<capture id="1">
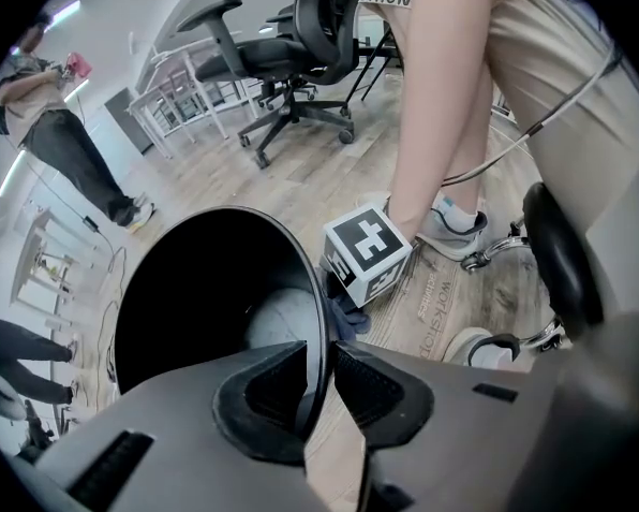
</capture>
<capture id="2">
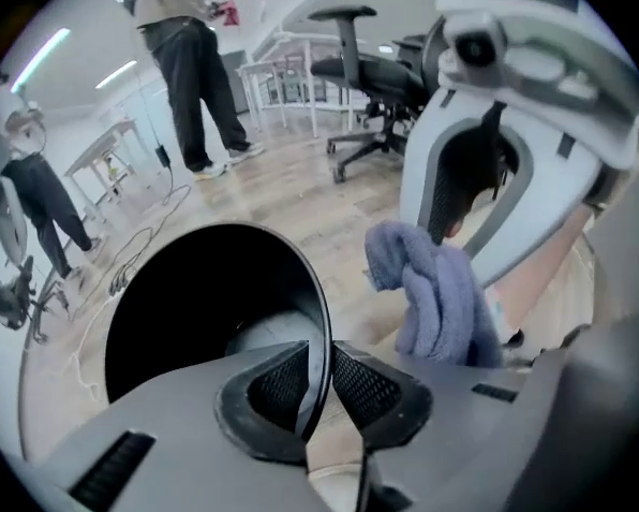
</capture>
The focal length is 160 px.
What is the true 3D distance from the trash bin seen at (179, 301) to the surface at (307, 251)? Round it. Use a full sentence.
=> A string stretched from the trash bin seen at (179, 301) to the surface at (307, 251) would measure 0.34 m.
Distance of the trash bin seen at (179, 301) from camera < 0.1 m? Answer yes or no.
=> No
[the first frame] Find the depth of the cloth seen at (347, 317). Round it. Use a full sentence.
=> Measured from the camera, the cloth seen at (347, 317) is 0.29 m away.
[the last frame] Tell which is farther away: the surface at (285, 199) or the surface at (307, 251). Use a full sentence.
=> Of the surface at (285, 199) and the surface at (307, 251), the more remote from the camera is the surface at (285, 199).
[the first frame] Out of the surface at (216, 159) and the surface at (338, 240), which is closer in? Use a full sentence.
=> Between the surface at (338, 240) and the surface at (216, 159), the nearer to the camera turns out to be the surface at (338, 240).
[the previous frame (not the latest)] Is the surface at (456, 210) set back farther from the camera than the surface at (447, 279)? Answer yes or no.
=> No
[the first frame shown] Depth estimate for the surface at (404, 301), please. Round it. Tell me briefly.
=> The surface at (404, 301) is at a depth of 0.31 m.
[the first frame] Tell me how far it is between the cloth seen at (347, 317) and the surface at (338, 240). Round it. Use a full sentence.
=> The distance separating the cloth seen at (347, 317) and the surface at (338, 240) is roughly 0.19 m.
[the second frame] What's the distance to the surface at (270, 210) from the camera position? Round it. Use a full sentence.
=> Seen from the camera, the surface at (270, 210) lies at a depth of 0.59 m.
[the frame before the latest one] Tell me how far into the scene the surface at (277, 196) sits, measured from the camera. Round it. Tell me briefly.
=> The surface at (277, 196) is at a depth of 0.52 m.
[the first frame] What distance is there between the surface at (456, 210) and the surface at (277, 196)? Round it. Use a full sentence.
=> A string stretched from the surface at (456, 210) to the surface at (277, 196) would measure 0.50 m.
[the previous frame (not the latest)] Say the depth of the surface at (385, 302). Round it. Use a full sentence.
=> The surface at (385, 302) lies at roughly 0.31 m from the camera.
